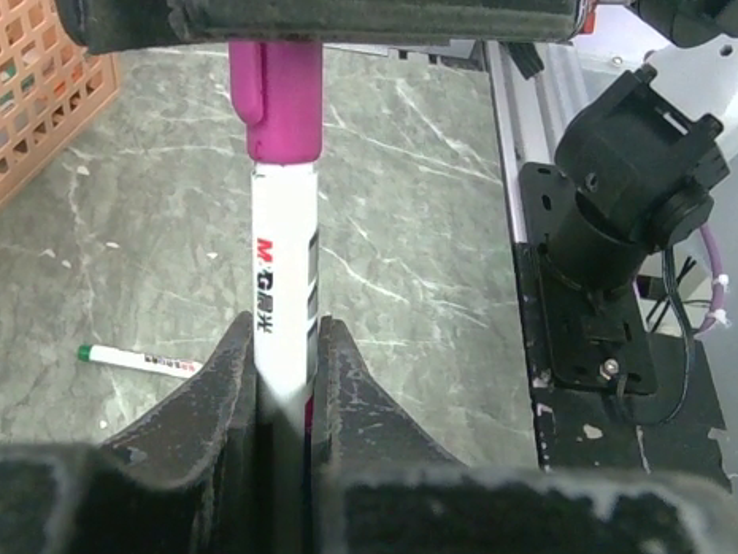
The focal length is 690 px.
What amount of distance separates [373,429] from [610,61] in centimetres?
68.0

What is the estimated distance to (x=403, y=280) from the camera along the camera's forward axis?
18.70 inches

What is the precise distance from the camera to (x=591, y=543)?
3.3cm

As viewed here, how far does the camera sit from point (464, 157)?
562 mm

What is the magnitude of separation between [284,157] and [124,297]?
0.363m

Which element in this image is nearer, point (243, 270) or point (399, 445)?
point (399, 445)

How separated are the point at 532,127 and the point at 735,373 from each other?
25.4 cm

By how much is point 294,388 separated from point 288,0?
0.192 ft

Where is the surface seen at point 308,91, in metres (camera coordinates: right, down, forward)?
(-0.008, -0.026, 0.094)

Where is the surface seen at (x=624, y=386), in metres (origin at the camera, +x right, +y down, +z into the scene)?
(0.159, 0.068, 0.441)

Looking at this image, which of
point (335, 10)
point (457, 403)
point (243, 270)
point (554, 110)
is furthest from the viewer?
point (554, 110)

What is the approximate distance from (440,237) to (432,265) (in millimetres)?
28

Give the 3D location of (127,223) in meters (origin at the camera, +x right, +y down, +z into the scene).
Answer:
(-0.167, -0.037, 0.463)

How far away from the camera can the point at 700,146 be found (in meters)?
0.366

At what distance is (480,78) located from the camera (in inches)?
24.97

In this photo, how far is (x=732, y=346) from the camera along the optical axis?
1.590 feet

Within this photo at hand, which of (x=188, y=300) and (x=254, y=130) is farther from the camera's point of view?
(x=188, y=300)

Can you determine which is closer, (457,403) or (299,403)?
(299,403)

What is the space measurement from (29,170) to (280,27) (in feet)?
1.512

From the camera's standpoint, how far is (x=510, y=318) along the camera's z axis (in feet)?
1.544

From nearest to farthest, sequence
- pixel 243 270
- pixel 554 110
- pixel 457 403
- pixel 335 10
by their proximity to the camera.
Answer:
pixel 335 10 → pixel 457 403 → pixel 243 270 → pixel 554 110

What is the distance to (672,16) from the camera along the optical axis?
23.7 centimetres

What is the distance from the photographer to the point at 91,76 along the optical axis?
0.496 meters
